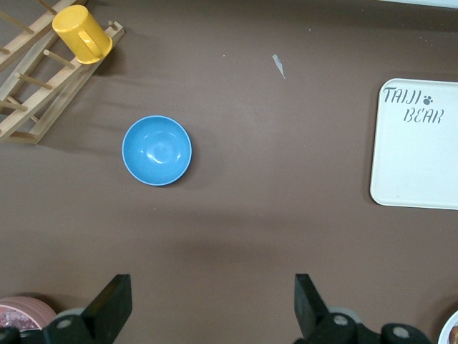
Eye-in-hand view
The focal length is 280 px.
Question: I need the distance from the fingertips to the blue bowl near (156, 143).
Answer: 448mm

